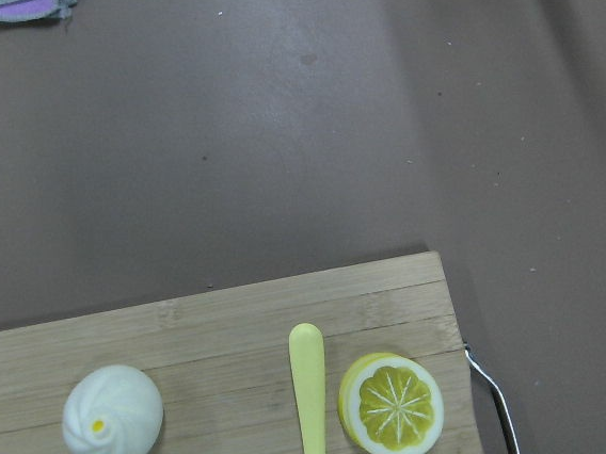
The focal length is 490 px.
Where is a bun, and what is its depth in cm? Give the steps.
Pixel: (112, 414)
Opposite edges: (63, 409), (162, 409)
Size in pixels = 162 − 63 = 99 px
True size ≈ 5.7 cm
Depth = focal length × true size ÷ size in pixels = 490 × 5.7 ÷ 99 = 28.2 cm
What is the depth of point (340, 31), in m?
0.391
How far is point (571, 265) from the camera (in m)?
0.343
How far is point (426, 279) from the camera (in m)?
0.327
